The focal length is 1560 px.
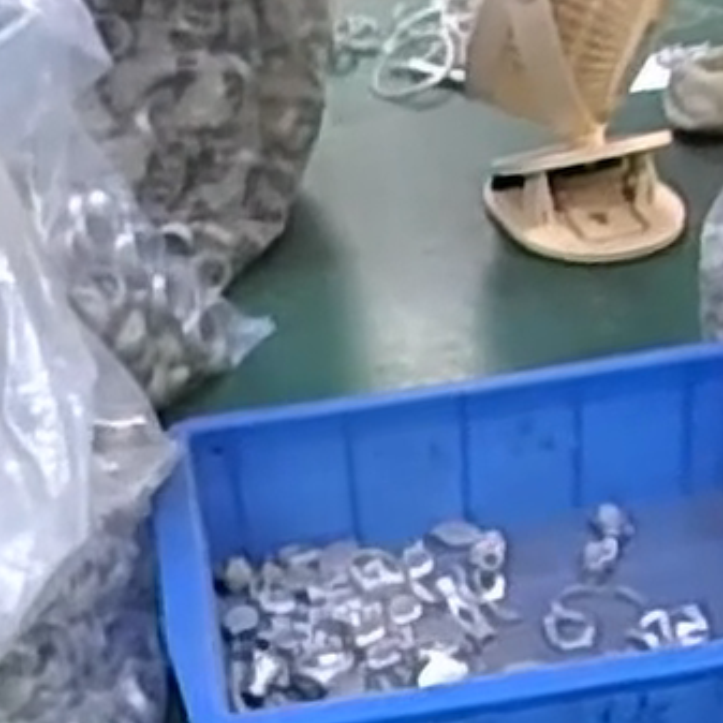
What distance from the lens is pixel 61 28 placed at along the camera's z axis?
613mm

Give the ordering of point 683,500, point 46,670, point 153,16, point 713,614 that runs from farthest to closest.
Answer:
1. point 153,16
2. point 683,500
3. point 713,614
4. point 46,670

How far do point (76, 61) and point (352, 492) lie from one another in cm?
20.4

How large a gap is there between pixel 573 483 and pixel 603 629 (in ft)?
0.248

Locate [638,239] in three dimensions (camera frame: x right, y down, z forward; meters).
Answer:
(0.148, -0.065, 0.843)

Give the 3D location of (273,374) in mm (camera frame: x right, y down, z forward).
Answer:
(-44, 6, 785)

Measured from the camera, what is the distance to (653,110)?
96.9 centimetres

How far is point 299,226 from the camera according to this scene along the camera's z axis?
0.872 meters

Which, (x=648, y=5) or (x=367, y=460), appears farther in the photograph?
(x=648, y=5)

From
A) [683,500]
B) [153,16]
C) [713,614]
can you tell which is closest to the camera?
[713,614]

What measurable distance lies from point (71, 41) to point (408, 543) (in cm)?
24.2

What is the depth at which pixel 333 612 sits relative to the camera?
0.600 m

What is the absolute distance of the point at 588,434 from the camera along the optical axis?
63.5 centimetres

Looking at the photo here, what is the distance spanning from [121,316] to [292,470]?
0.406 feet

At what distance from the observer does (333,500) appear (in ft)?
2.076

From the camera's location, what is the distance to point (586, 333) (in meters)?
0.812

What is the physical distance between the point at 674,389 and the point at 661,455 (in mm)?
32

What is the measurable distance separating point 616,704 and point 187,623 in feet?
0.461

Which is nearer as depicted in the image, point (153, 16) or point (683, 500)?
point (683, 500)

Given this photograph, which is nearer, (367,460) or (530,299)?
(367,460)

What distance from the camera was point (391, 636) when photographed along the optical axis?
59.1 centimetres

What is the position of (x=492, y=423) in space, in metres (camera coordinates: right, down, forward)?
(0.052, 0.025, 0.627)

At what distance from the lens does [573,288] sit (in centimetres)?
84.3
